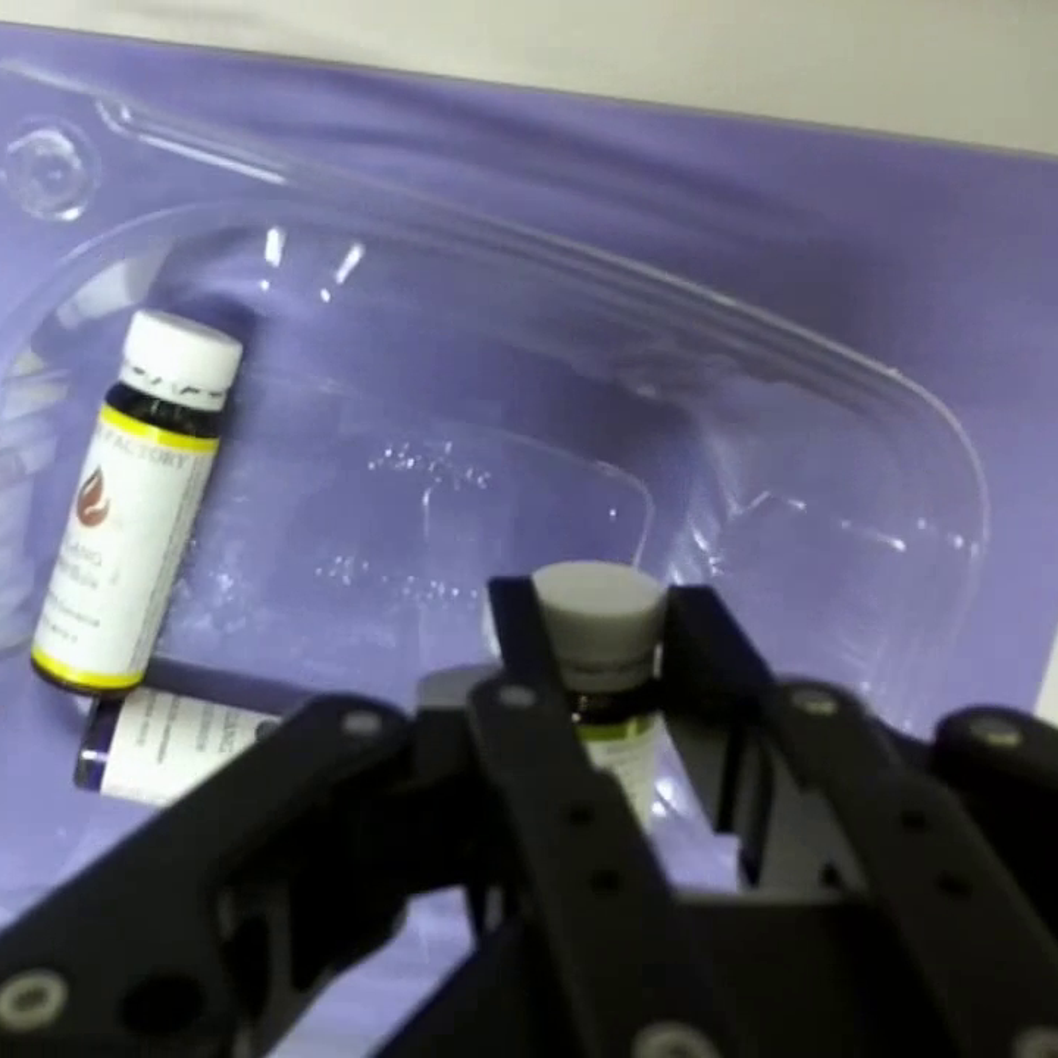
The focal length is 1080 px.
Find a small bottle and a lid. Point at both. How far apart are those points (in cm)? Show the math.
Small bottle: at (143, 479), depth ≈ 21.0 cm
Lid: at (181, 354), depth ≈ 20.6 cm
Offset in the image plane ≈ 2.5 cm
Depth offset = 21.0 - 20.6 = 0.4 cm
Straight-line distance = √(offset in the image plane² + depth offset²) = √(2.5² + 0.4²) = 2.5 cm
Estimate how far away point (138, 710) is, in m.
0.23
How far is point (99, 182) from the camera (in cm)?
21.5
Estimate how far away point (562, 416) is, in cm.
24.0
